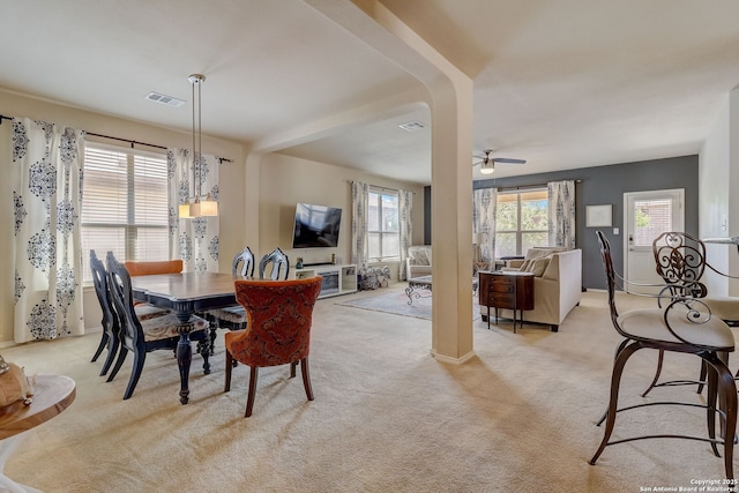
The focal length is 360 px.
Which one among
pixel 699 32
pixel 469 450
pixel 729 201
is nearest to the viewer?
pixel 469 450

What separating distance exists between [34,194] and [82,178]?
461mm

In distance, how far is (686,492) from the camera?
155 centimetres

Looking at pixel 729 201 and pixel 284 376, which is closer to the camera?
pixel 284 376

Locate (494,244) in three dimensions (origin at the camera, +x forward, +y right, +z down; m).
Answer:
(8.37, 2.88, -0.05)

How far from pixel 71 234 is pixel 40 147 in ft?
3.11

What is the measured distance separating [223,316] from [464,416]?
2.12 meters

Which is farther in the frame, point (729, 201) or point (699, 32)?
point (729, 201)

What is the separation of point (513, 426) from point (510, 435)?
0.36 feet

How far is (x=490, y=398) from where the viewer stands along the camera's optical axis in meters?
2.48

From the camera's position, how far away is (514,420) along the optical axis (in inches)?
85.6

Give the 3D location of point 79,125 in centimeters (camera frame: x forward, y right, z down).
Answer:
(413, -329, -137)

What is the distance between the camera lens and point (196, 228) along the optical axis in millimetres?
5023

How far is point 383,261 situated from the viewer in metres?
8.55

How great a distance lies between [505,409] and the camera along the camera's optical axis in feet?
7.63

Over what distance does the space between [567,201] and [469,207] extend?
5.34 m

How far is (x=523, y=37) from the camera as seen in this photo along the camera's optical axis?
2.64m

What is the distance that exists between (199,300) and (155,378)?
984mm

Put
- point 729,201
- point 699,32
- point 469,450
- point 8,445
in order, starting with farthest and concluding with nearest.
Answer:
point 729,201 → point 699,32 → point 469,450 → point 8,445

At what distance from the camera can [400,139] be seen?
5.33 metres

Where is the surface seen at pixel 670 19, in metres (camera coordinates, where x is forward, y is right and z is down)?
(2.42, 2.00, -1.51)

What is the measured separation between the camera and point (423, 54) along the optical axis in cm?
261
